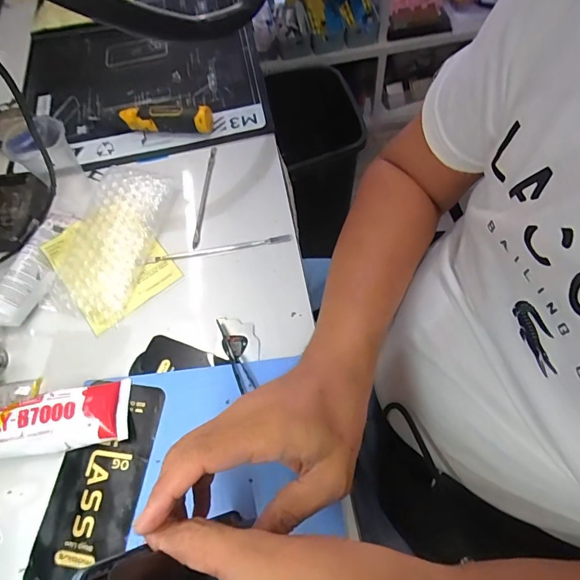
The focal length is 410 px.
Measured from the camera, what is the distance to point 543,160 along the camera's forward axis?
0.801ft

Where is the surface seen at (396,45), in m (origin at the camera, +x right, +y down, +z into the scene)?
(0.344, -0.789, 1.332)

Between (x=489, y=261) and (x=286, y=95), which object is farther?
(x=286, y=95)

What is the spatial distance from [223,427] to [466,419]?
0.704 ft

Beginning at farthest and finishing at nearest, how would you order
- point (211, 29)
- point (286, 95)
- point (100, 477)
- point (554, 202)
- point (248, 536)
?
point (286, 95)
point (100, 477)
point (211, 29)
point (554, 202)
point (248, 536)

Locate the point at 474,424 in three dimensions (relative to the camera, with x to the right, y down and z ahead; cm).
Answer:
(15.2, 11.1, 34.0)

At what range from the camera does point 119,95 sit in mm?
581

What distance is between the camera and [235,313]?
0.405m

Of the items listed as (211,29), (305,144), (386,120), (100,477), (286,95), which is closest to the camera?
(211,29)

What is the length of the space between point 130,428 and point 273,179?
11.97 inches

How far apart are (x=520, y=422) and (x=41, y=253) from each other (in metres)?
0.474

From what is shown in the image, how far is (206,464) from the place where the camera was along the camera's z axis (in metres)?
0.224

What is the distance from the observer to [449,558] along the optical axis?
1.257 ft

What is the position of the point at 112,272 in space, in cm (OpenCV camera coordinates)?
(-18.3, -1.8, 42.6)

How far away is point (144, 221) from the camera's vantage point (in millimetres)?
449

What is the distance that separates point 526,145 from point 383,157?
151 mm

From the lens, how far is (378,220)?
14.42 inches

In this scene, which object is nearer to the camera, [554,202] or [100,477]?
[554,202]

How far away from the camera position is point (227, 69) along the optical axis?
544mm

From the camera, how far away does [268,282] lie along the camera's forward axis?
1.367ft

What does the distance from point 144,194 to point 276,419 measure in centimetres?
32.1

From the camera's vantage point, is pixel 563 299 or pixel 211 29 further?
pixel 211 29

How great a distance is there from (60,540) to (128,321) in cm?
18.9
